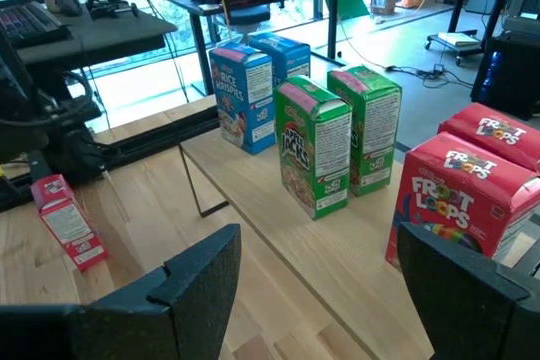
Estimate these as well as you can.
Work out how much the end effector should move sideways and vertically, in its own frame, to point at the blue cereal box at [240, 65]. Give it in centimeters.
left by 6.9 centimeters, up by 4.9 centimeters
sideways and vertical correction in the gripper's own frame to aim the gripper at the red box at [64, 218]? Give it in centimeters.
left by 30.8 centimeters, down by 13.7 centimeters
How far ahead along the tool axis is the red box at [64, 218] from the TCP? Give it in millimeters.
278 millimeters
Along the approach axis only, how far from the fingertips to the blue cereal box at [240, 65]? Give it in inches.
11.2 inches
